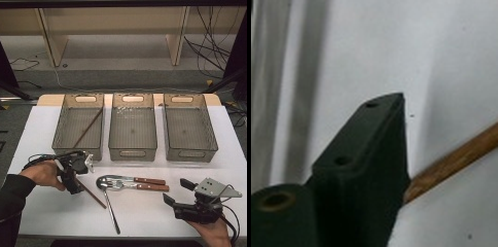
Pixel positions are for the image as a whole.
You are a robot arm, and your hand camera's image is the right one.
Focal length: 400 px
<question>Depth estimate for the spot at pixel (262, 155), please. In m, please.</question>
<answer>0.145 metres.</answer>
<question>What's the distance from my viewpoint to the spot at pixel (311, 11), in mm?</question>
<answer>127 millimetres.</answer>
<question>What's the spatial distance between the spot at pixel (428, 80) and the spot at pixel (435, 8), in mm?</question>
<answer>21 millimetres.</answer>
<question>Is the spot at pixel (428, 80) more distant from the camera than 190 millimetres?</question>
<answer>No.</answer>
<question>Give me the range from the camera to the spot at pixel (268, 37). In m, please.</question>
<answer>0.134 metres.</answer>
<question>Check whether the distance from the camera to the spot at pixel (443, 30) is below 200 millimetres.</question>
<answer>Yes.</answer>
